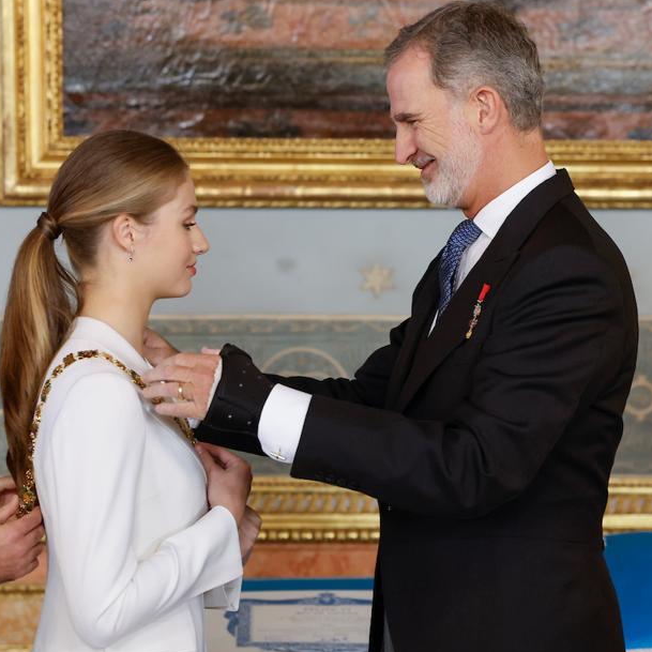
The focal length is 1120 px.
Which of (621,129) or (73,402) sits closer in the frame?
(73,402)

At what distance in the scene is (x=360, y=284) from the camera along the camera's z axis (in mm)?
4144

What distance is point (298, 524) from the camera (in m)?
4.10

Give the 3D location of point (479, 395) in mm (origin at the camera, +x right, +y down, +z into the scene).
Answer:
(288, 131, 2110)

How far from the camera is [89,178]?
2.18 m

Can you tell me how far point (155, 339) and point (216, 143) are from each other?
1.71 metres

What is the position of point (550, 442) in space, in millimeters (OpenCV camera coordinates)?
(414, 215, 2068)

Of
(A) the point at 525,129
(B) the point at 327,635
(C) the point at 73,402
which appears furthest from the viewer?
(B) the point at 327,635

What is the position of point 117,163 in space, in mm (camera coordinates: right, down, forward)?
(-408, -318, 2192)

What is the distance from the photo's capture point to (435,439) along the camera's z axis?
2.05m

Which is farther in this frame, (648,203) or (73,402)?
(648,203)

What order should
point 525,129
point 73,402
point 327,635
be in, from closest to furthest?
point 73,402, point 525,129, point 327,635

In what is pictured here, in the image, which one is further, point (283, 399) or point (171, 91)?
point (171, 91)

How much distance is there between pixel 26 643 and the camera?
402 centimetres

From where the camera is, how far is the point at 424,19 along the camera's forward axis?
2.49 meters

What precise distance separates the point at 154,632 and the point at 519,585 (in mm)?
692

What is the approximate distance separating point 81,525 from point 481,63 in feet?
4.09

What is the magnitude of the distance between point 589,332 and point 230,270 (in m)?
2.17

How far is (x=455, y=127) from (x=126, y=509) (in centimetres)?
107

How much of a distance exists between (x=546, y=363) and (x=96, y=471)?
0.83 metres

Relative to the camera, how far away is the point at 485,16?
7.91ft

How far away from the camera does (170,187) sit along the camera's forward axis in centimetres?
223

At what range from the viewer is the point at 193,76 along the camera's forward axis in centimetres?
401
